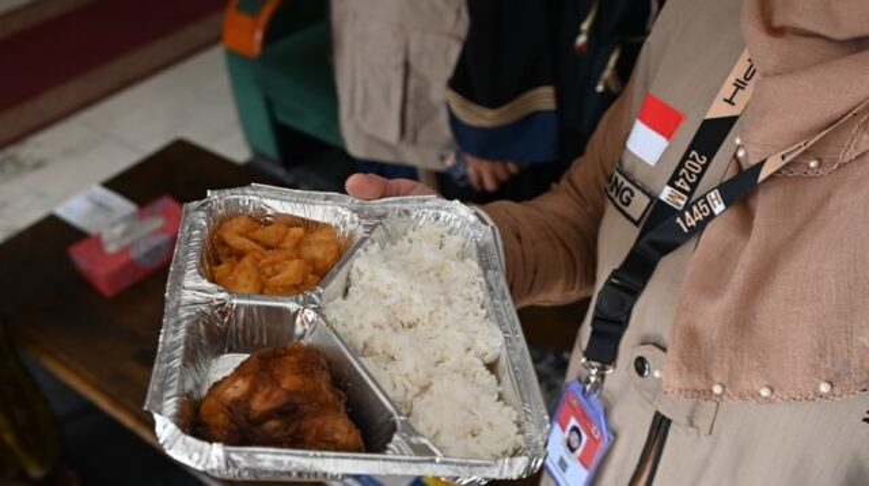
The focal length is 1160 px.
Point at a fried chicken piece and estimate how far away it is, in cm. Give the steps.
Position in the image: (279, 403)
Opposite edges: (201, 401), (345, 407)
Size in the image = sqrt((345 - 201)^2 + (407 - 401)^2) = 144 px
Actual size: about 8.4 cm
Distance from the camera = focal length * actual size / size in the image = 1160 * 8.4 / 144 = 67.7 cm
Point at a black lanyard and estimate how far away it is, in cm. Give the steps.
Position in the image: (667, 242)
Opposite edges: (583, 364), (865, 101)
Size in the image = sqrt((865 - 583)^2 + (364 - 101)^2) = 386 px
Actual size: about 25.9 cm
Distance from the camera = focal length * actual size / size in the image = 1160 * 25.9 / 386 = 77.8 cm
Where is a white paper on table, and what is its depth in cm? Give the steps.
Position in the image: (94, 209)
Opposite edges: (53, 213), (135, 204)
Size in the image = sqrt((135 - 53)^2 + (213 - 204)^2) = 82 px
Actual size: about 10.3 cm
Distance from the camera = focal length * actual size / size in the image = 1160 * 10.3 / 82 = 145.7 cm
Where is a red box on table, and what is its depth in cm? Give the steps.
Position in the image: (131, 251)
Opposite edges: (86, 278), (181, 209)
Size in the image = sqrt((181 - 86)^2 + (278 - 209)^2) = 117 px
Actual size: about 13.4 cm
Distance from the camera = focal length * actual size / size in the image = 1160 * 13.4 / 117 = 132.9 cm
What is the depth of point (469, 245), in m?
0.800
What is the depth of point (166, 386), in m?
0.682
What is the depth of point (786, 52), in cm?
69.8
